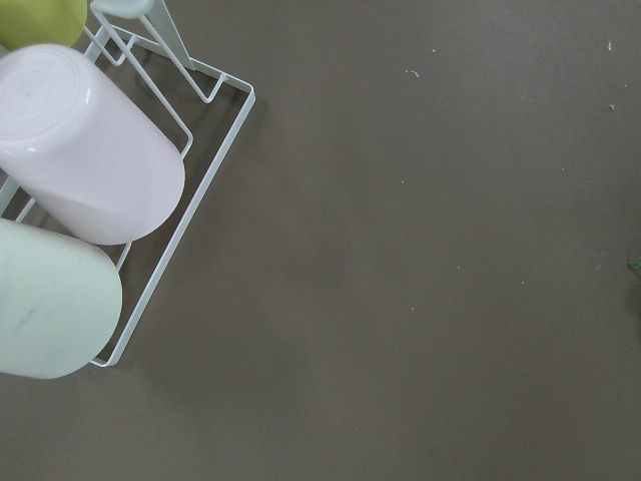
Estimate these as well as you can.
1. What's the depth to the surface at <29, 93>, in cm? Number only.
18.8
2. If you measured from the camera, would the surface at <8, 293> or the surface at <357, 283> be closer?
surface at <8, 293>
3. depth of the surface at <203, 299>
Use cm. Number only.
33.2
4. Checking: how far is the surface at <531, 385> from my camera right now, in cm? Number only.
32.7
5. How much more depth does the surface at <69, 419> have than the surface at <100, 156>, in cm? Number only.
11.1
